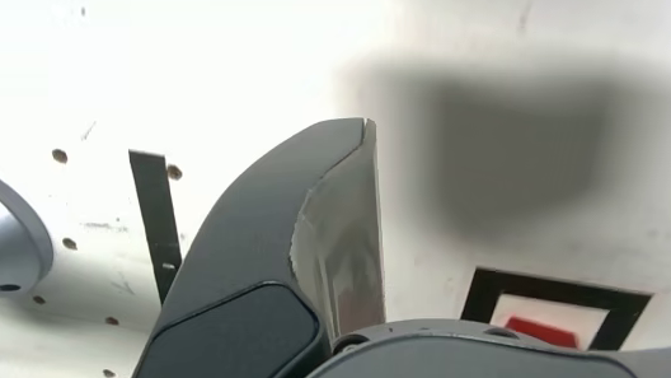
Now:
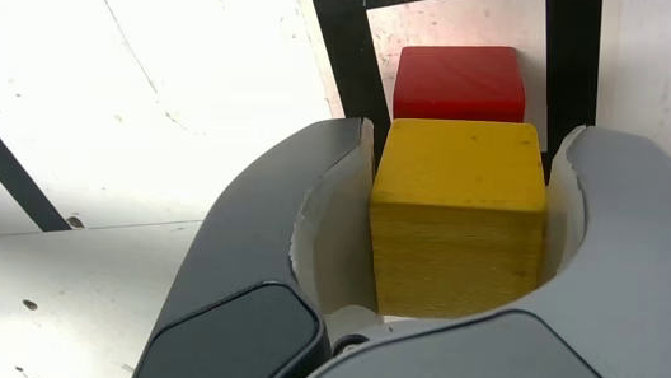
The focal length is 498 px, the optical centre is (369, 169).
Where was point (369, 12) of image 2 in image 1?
[502, 295]
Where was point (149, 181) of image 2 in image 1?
hidden
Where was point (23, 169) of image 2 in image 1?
hidden
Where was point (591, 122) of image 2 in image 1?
hidden
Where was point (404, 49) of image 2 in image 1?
[513, 318]
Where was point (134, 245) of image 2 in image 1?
hidden
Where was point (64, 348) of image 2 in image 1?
out of view
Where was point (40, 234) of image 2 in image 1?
hidden
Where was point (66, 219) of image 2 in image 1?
hidden
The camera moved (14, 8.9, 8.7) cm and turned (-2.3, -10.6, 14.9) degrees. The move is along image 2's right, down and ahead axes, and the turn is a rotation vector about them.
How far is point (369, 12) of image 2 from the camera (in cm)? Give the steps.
In image 1: (502, 295)
Lens distortion: small
Without the rotation = (502, 295) rotated by (2.3, 10.6, -14.9) degrees = (633, 230)
Disparity in x = 633 - 369 = 264 px
Pixels from centre = 633 - 369 = 264 px
Depth = (focal length × move right - pixels from centre × move ahead) / disparity = (498 × 14 - 264 × 8.7) / 264 = (6972 - 2296.8) / 264 = 4675.2 / 264 = 17.7 cm
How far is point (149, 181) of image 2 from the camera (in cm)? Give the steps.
In image 1: hidden, so can't triangulate
Depth ≈ 24.1 cm
